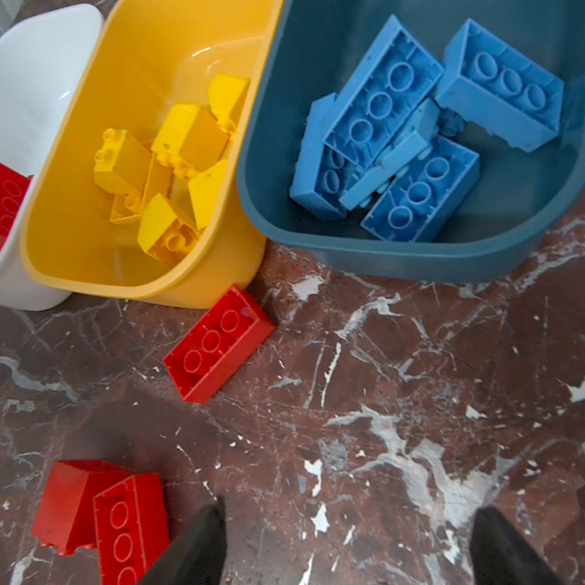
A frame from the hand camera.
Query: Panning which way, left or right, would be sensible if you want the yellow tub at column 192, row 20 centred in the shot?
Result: left
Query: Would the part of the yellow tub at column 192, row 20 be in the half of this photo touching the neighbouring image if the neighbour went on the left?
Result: yes
